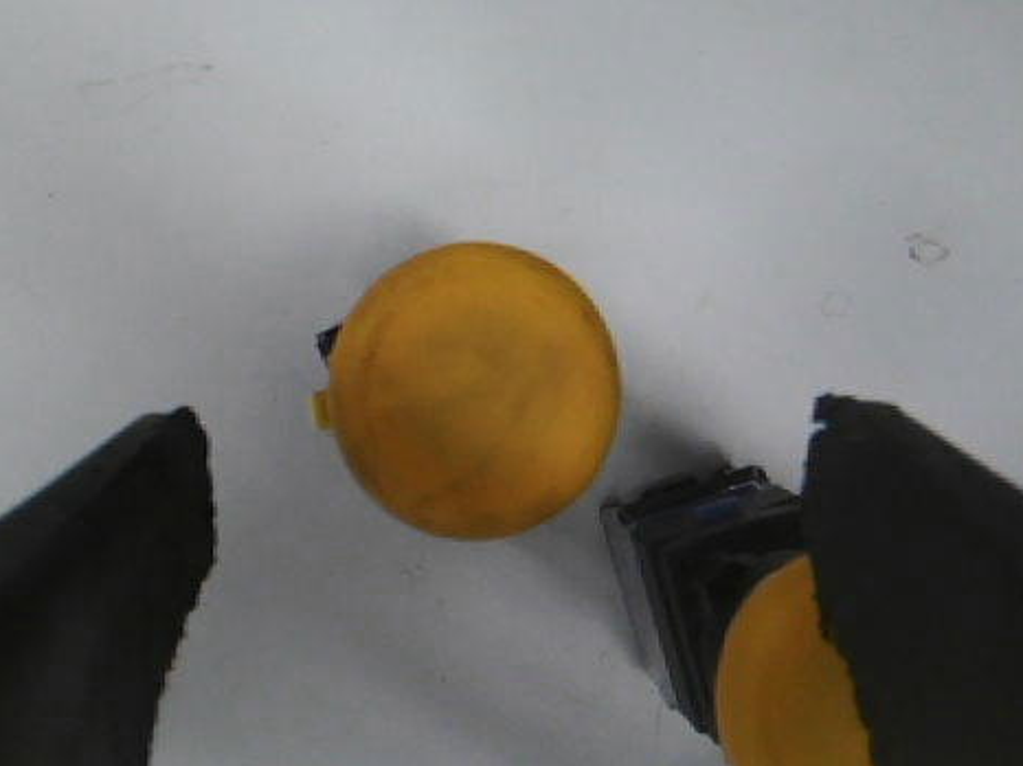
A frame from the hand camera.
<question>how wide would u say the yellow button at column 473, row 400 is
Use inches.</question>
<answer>1.5 inches</answer>
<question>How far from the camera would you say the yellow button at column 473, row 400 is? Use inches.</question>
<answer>5.5 inches</answer>
